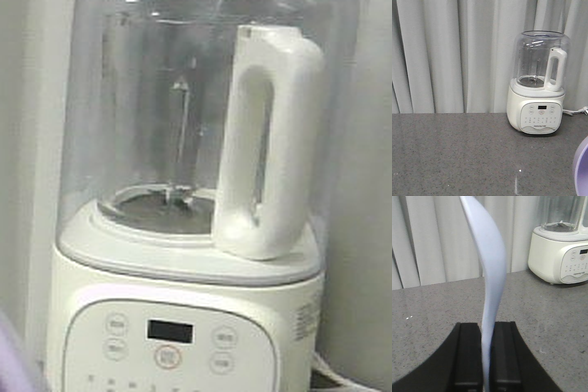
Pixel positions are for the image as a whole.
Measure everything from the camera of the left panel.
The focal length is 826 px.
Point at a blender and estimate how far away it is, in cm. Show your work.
Location: (198, 257)
Edge pixels: (58, 196), (323, 222)
Apparent span = √((323 − 58)² + (222 − 196)²) = 266 px
True span ≈ 19.3 cm
Depth = focal length × true span ÷ apparent span = 826 × 19.3 ÷ 266 = 59.9 cm
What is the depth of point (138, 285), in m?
0.554
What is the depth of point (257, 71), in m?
0.539
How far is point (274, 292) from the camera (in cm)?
54.9
